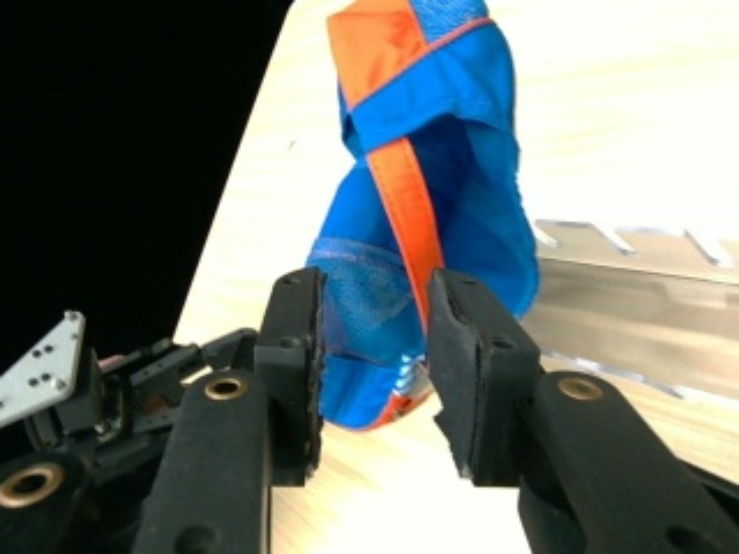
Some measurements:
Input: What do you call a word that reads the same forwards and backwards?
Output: A word that reads the same in both directions is called a palindrome.
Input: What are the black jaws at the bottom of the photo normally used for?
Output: Gripping and picking up objects
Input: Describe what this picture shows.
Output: A black robotic gripper is positioned over a blue and orange fabric item on a pale wood-look surface, with a clear slotted object to the right.
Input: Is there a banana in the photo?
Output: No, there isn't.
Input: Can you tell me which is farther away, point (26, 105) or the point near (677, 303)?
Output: Point (26, 105), it's more distant.
